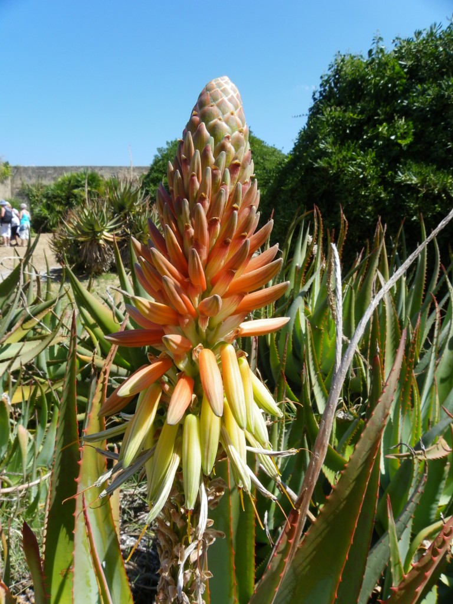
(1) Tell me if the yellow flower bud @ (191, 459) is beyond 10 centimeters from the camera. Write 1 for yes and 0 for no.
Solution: 1
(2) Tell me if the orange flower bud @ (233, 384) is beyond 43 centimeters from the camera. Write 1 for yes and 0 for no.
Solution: 0
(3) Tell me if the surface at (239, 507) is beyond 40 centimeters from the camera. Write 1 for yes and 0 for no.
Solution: 0
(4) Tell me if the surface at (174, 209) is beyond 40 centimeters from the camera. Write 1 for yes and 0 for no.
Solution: 0
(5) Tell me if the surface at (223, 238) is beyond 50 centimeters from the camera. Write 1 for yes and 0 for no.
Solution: 0
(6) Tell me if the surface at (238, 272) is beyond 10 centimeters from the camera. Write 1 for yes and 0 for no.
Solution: 1
